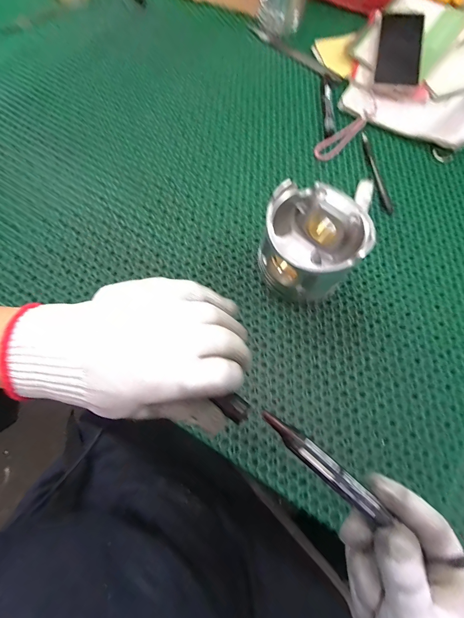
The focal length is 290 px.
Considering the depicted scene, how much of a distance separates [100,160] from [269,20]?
437 millimetres

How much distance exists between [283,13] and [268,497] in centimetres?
86.7

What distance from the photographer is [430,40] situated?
0.50m

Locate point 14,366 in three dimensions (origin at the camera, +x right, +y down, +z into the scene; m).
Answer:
(-0.126, 0.034, 0.166)

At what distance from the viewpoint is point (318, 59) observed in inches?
20.66

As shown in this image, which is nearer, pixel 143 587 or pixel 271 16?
pixel 143 587

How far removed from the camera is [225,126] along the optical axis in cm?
47.1

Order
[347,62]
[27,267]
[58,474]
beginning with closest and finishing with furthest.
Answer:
[27,267], [58,474], [347,62]

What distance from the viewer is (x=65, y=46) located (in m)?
0.54

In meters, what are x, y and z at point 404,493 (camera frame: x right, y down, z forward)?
(0.112, 0.120, 0.186)

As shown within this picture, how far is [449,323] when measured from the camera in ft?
1.19

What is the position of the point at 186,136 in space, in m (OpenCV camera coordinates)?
(-0.074, -0.280, 0.465)

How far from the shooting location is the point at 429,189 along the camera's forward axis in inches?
17.24

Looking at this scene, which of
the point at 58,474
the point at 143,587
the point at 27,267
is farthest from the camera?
the point at 58,474

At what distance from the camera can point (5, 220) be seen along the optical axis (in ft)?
1.30

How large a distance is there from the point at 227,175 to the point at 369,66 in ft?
1.09

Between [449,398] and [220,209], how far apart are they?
0.38 meters

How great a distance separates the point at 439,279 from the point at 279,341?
0.24 meters

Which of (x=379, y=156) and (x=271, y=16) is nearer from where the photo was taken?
(x=379, y=156)

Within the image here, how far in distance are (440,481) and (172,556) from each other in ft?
0.95

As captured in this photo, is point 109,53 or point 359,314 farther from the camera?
point 109,53

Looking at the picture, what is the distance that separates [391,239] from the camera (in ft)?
1.33

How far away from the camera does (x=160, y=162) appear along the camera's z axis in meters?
0.44
